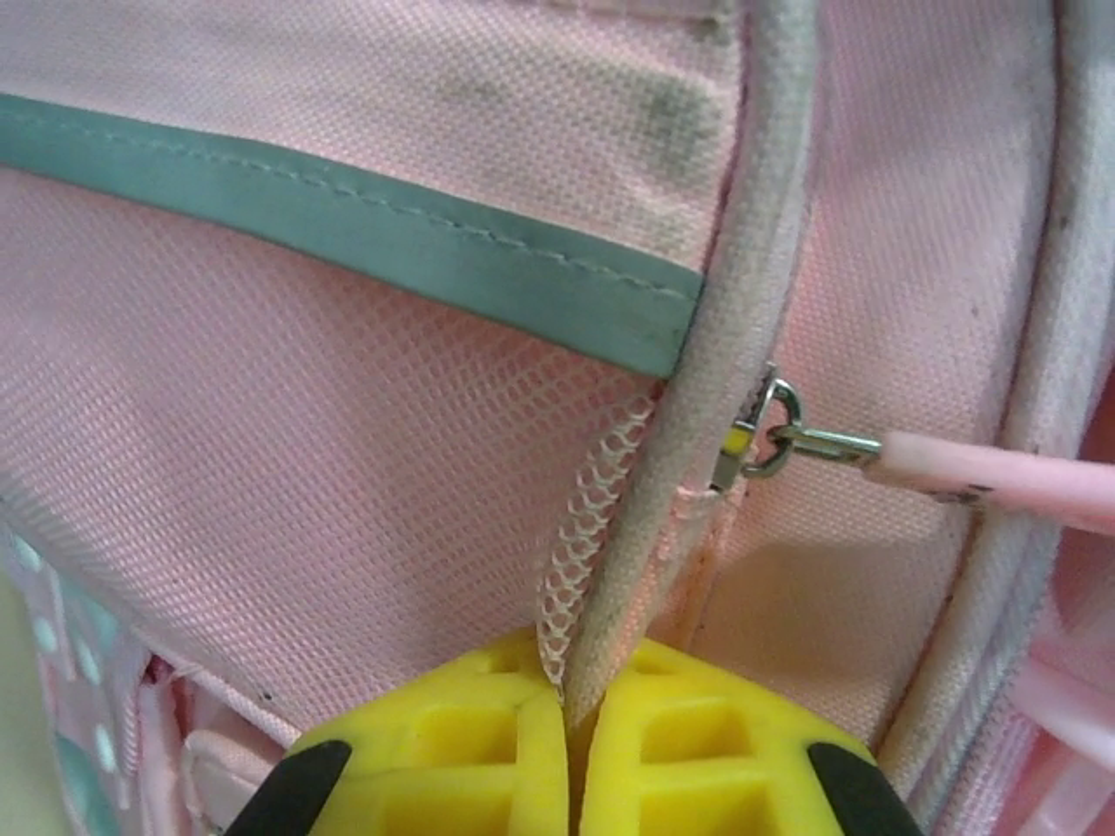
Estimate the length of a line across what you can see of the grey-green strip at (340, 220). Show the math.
True size: about 1.2 cm
Edge pixels: (328, 259), (358, 170)
Size in the image = sqrt((358 - 328)^2 + (259 - 170)^2) = 94 px
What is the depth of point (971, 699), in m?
0.090
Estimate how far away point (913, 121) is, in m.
0.092
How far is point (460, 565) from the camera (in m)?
0.098
